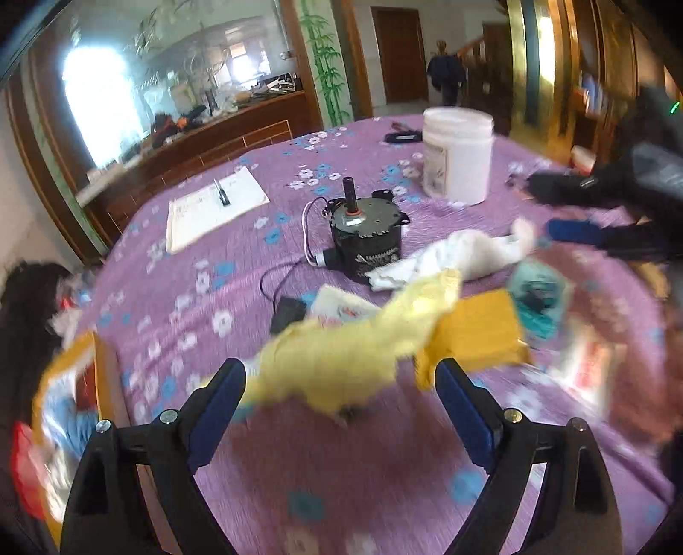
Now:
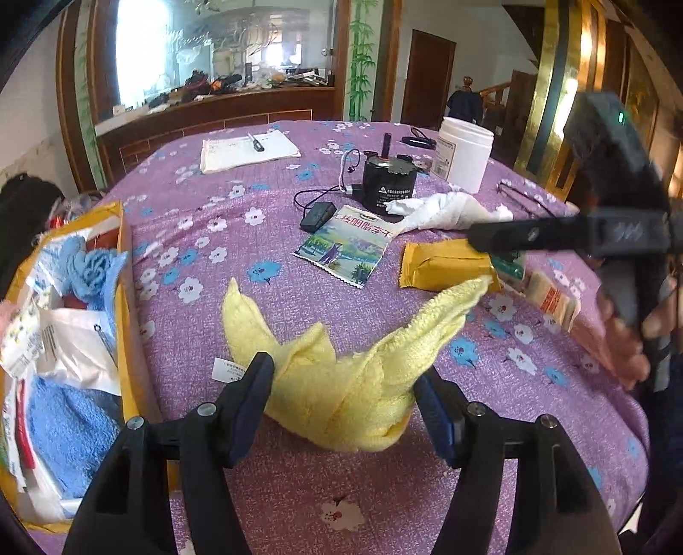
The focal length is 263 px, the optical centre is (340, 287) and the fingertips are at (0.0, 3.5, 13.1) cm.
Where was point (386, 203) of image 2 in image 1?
[369, 273]
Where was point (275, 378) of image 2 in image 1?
out of view
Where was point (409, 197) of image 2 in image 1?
[397, 258]
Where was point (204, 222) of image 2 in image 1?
[173, 341]
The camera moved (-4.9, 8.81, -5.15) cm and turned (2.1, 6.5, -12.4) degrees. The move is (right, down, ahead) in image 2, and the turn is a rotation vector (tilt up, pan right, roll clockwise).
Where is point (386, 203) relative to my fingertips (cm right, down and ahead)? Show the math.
In image 1: (369, 273)
Lens distortion: small
Corrected for the turn = (369, 273) rotated by (-2.1, -6.5, 12.4) degrees = (341, 286)
Disparity in y = 286 - 203 = 83 px
Pixels from centre = 286 - 287 = -1 px
Depth = (focal length × move down - pixels from centre × move ahead) / disparity = (263 × 8.81 - (-1) × (-5.15)) / 83 = (2317.03 - 5.15) / 83 = 2311.88 / 83 = 27.9 cm
Right of the camera ≈ 5.2 cm
Down from the camera ≈ -9.4 cm
From the fingertips = (right, down, depth) - fingertips = (5.2, -9.4, 27.9) - (0.0, 3.5, 13.1) = (5.2, -12.9, 14.8) cm
If I closed now, would that point be between the fingertips? no
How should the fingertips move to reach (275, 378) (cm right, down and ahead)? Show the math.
In image 1: out of view, so can't triangulate
Estimated depth ≈ 11.1 cm
Right of the camera ≈ -2.9 cm
Down from the camera ≈ 4.1 cm
From the fingertips = (right, down, depth) - fingertips = (-2.9, 4.1, 11.1) - (0.0, 3.5, 13.1) = (-2.9, 0.6, -2.0) cm
If I closed now, would that point be between the fingertips? maybe
